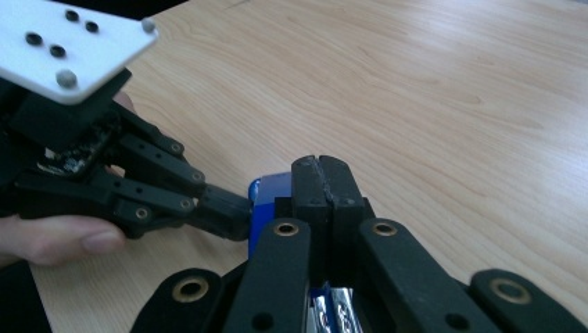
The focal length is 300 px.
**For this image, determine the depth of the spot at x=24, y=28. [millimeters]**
The spot at x=24, y=28 sits about 103 millimeters away.

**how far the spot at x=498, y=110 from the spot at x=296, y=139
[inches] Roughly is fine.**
Just about 7 inches.

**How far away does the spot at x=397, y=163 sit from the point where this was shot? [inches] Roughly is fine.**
9 inches or so.

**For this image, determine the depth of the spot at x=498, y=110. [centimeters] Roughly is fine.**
Looks like 26 centimeters.

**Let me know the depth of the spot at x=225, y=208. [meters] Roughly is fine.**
0.17 meters, roughly.

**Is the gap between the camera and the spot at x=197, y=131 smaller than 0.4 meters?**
Yep.

